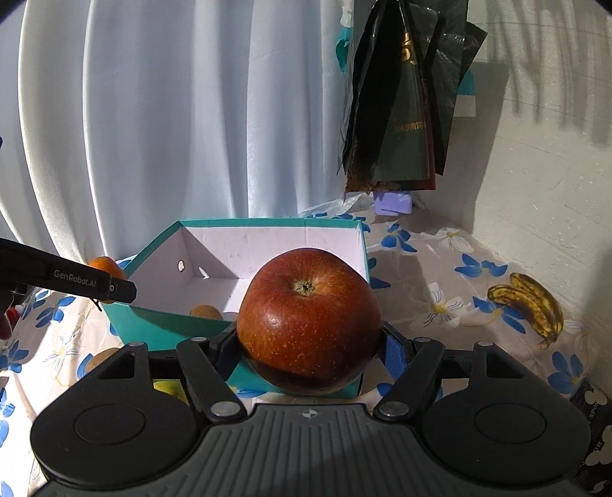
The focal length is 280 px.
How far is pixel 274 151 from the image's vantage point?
0.580 meters

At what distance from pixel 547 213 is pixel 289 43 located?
23.17 inches

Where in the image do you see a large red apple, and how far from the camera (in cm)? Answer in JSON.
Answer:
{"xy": [308, 320], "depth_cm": 9.8}

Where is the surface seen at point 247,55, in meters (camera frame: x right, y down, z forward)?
(-0.127, -0.411, 0.463)

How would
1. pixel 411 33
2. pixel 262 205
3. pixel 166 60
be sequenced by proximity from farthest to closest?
pixel 262 205 > pixel 166 60 > pixel 411 33

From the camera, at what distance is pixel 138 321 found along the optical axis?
252 millimetres

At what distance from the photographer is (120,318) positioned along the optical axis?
0.258 meters

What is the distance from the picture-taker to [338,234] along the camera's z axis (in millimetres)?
405

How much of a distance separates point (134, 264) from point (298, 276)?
0.307 metres

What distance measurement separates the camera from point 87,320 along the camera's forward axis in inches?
14.68

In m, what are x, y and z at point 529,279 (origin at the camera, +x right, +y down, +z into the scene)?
(0.370, 0.037, 0.375)

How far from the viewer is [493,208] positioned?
48.6 centimetres

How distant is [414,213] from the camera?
0.652 m

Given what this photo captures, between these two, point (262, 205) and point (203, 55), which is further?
point (262, 205)

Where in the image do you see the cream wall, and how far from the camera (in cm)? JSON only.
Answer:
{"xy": [543, 145], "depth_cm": 33.9}

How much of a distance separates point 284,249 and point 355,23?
37.3 centimetres

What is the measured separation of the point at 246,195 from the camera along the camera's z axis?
2.054ft

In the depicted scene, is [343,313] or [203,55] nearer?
[343,313]

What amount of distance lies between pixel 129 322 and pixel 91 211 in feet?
1.208
